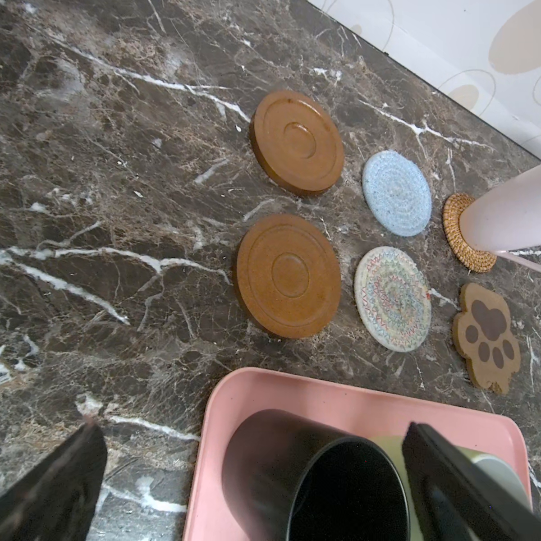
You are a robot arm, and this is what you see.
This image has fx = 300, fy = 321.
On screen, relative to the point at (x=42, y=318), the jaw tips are lower.
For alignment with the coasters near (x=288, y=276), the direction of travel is right.
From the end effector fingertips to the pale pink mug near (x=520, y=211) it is 15 inches.
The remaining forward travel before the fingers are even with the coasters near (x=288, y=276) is 7 inches.
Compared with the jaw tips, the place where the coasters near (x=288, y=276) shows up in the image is higher.
